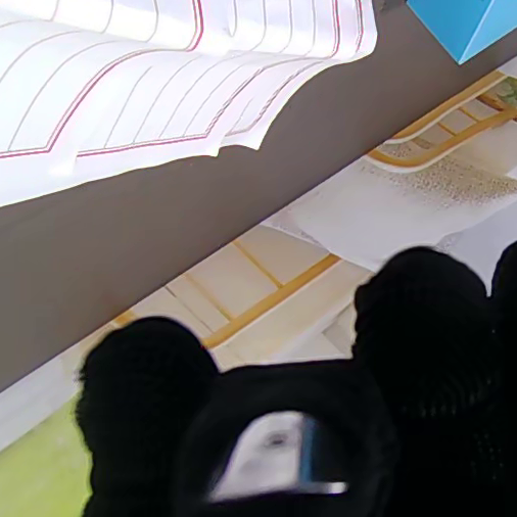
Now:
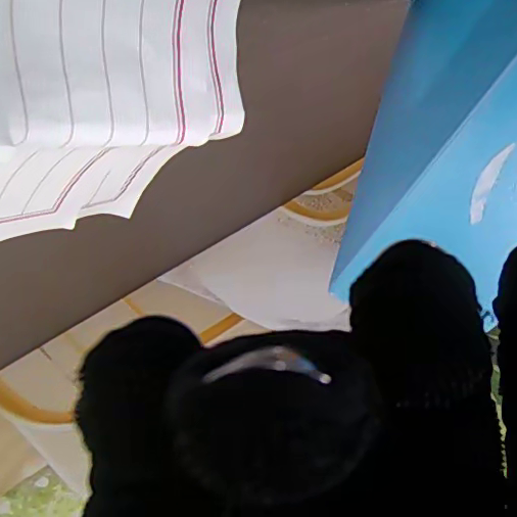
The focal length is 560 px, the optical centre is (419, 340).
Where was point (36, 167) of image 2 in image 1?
[205, 84]
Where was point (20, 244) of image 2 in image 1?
[172, 170]
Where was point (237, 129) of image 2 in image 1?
[369, 49]
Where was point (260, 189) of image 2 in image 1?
[350, 134]
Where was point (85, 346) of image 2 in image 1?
[201, 285]
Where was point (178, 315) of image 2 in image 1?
[280, 256]
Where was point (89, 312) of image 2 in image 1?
[203, 254]
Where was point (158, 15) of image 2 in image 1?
out of view
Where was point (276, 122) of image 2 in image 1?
[376, 60]
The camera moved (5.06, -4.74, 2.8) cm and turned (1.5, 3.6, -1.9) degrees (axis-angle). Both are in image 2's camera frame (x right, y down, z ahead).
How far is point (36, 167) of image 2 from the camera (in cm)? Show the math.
Match in image 1: (205, 84)
Lens distortion: small
With the camera's turn undone = (205, 84) rotated by (-1.5, -3.6, 1.9) degrees = (175, 88)
Disparity in x = 175 - 36 = 139 px
Pixels from centre = 175 - 419 = -244 px
Depth = (focal length × move right - pixels from centre × move ahead) / disparity = (560 × 5.06 - (-244) × 2.8) / 139 = (2833.6 - (-683.2)) / 139 = 3516.8 / 139 = 25.3 cm
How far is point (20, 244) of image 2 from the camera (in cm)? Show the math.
Match in image 1: (172, 170)
Lens distortion: small
With the camera's turn undone = (172, 170) rotated by (-1.5, -3.6, 1.9) degrees = (137, 172)
Disparity in x = 137 - 20 = 117 px
Pixels from centre = 137 - 419 = -282 px
Depth = (focal length × move right - pixels from centre × move ahead) / disparity = (560 × 5.06 - (-282) × 2.8) / 117 = (2833.6 - (-789.6)) / 117 = 3623.2 / 117 = 31.0 cm
